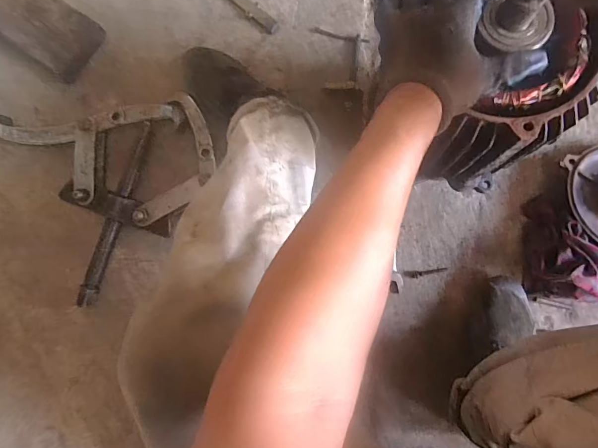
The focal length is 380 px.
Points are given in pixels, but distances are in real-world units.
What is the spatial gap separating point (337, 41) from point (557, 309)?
1.952 feet

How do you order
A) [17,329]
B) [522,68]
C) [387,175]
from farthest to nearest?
[17,329]
[522,68]
[387,175]

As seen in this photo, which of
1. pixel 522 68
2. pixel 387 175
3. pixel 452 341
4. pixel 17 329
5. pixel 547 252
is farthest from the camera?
pixel 17 329

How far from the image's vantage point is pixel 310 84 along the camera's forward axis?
0.676 meters

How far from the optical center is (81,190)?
0.656 m

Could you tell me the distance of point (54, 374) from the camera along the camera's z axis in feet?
2.259

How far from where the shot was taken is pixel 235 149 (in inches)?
19.69

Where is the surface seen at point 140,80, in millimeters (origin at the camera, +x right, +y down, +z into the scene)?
(-281, -262, 718)

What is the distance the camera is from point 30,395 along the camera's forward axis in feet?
2.253

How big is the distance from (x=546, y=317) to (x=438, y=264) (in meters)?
0.191

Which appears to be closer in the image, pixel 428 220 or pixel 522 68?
pixel 522 68

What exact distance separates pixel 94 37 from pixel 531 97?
2.398 ft

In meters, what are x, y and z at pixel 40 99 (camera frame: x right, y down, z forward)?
(-0.463, -0.227, 0.738)

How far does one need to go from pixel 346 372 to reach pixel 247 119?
39.4 centimetres

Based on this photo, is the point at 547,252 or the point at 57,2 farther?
the point at 57,2

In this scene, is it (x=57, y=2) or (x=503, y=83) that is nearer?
(x=503, y=83)

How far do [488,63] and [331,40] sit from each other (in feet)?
1.412

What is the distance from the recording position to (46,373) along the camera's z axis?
69.0 cm

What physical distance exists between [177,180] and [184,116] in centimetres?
10.9

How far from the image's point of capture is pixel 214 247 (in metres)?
0.383

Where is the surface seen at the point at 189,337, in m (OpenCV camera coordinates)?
(-0.085, 0.091, 0.317)

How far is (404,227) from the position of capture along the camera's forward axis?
2.059ft

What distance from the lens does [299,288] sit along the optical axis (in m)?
0.220
